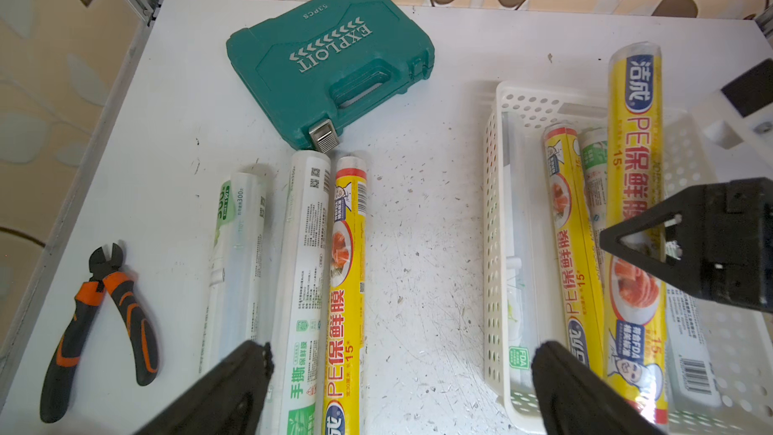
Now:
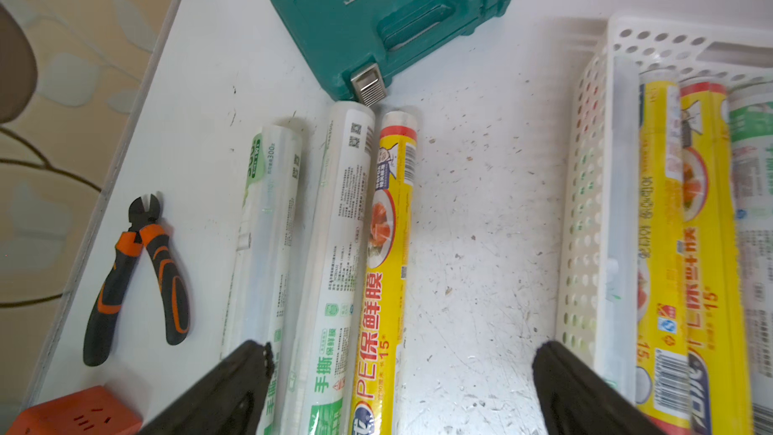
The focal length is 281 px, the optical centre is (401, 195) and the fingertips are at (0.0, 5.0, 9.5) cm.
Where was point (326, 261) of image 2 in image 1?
[295, 284]
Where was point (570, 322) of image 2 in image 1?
[491, 309]
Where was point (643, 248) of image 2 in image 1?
[536, 247]
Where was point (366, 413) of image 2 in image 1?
[337, 409]
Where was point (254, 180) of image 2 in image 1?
[224, 221]
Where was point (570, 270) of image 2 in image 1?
[489, 270]
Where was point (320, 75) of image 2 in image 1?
[282, 129]
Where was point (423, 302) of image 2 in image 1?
[379, 311]
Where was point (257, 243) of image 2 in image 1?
[230, 276]
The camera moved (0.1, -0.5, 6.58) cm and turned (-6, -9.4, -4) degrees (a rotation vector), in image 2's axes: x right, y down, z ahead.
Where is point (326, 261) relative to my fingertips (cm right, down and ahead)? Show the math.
In image 1: (295, 284)
Lens distortion: small
With the camera's turn undone = (295, 284) rotated by (6, 9.4, 4) degrees = (343, 244)
Parallax in x = 343 - 326 = 17 px
Pixels from centre = 343 - 401 = -58 px
Depth = (focal length · move right - pixels from centre · move ahead) / parallax = (281 · 0.1 - (-58) · 6.58) / 17 = (28.1 - (-381.64)) / 17 = 409.74 / 17 = 24.1 cm
Right of the camera ≈ -6.5 cm
Down from the camera ≈ 5.3 cm
Offset = (right, down, depth) - fingertips = (-6.5, 5.3, 24.1) - (0.0, 5.0, 9.5) = (-6.5, 0.3, 14.6) cm
If I closed now, would that point be between the fingertips? no
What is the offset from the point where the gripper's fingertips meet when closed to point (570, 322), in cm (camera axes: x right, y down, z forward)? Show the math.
In image 1: (491, 309)
Lens distortion: small
With the camera's turn undone = (491, 309) rotated by (6, 9.4, 4) degrees = (533, 290)
Parallax in x = 533 - 570 = -37 px
Pixels from centre = 533 - 401 = 132 px
Depth = (focal length · move right - pixels from centre · move ahead) / parallax = (281 · 0.1 - 132 · 6.58) / (-37) = (28.1 - 868.56) / (-37) = -840.46 / (-37) = 22.7 cm
Right of the camera ≈ 13.6 cm
Down from the camera ≈ 9.6 cm
Offset = (right, down, depth) - fingertips = (13.6, 9.6, 22.7) - (0.0, 5.0, 9.5) = (13.6, 4.6, 13.2) cm
If I closed now, would that point be between the fingertips? no
